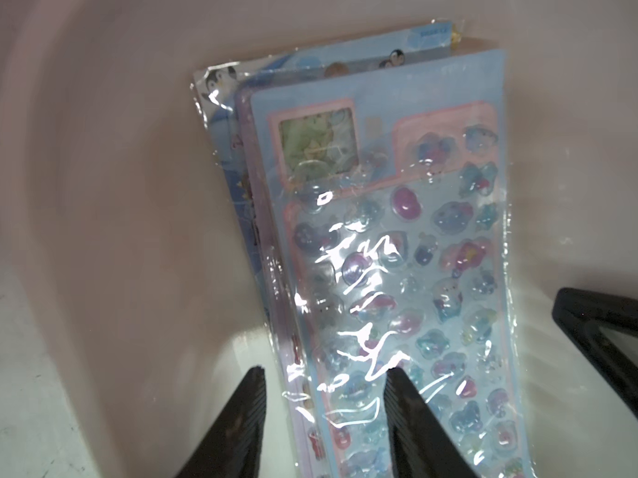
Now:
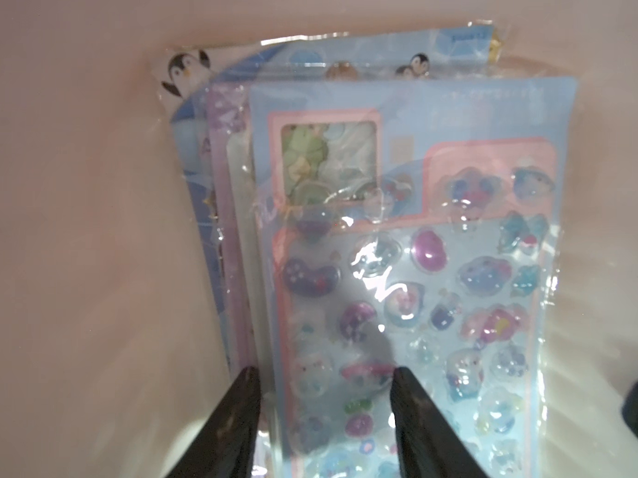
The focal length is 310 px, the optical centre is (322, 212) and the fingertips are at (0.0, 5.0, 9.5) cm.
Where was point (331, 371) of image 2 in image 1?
[342, 310]
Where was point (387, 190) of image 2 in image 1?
[366, 160]
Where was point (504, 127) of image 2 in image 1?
[452, 97]
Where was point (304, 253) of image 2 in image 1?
[309, 219]
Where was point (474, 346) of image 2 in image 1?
[452, 275]
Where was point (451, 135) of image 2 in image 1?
[411, 109]
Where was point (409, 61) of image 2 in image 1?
[388, 56]
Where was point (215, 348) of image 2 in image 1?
[255, 301]
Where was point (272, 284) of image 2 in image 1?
[286, 247]
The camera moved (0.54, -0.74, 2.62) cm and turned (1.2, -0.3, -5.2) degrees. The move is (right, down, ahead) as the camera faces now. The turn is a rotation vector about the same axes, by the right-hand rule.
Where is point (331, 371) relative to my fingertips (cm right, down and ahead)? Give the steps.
Same point in image 1: (342, 310)
Lens distortion: small
Corrected for the turn = (342, 310) rotated by (-1.2, 0.3, 5.2) degrees = (334, 319)
Shift in y = 319 - 371 = -52 px
Pixels from centre = 319 - 212 = 107 px
Depth = (focal length * move down - pixels from centre * move ahead) / shift = (310 * (-0.74) - 107 * 2.62) / (-52) = (-229.4 - 280.34) / (-52) = -509.74 / (-52) = 9.8 cm
Right of the camera: about 0.3 cm
Down from the camera: about 4.7 cm
From the fingertips = (right, down, depth) - fingertips = (0.3, 4.7, 9.8) - (0.0, 5.0, 9.5) = (0.3, -0.3, 0.3) cm
Between the fingers? yes
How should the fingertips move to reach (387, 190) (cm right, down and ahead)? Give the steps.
Same point in image 1: (366, 160)
Lens distortion: small, but non-square pixels can throw off triangulation
Depth: about 9.5 cm
Right of the camera = (x - centre x) * depth / focal length = (387 - 322) * 9.5 / 310 = 2.0 cm
Down from the camera = (y - centre y) * depth / focal length = (190 - 212) * 9.5 / 310 = -0.7 cm
From the fingertips = (right, down, depth) - fingertips = (2.0, -0.7, 9.5) - (0.0, 5.0, 9.5) = (2.0, -5.7, 0.0) cm
Between the fingers? no
